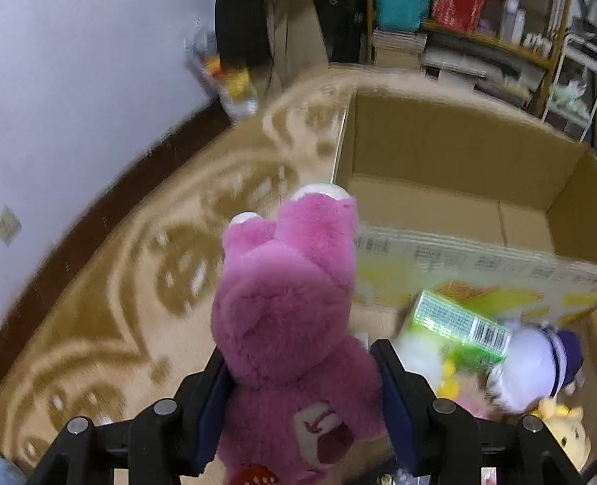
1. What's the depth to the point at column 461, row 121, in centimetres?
It's about 23.0 cm away.
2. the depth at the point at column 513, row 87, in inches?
That's 33.6 in.
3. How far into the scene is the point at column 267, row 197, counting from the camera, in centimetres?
Estimated at 33.6 cm.
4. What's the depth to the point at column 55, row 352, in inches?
The depth is 9.7 in.
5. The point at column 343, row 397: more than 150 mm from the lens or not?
no
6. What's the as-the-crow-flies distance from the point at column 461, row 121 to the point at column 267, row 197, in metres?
Somewhere around 0.212 m.
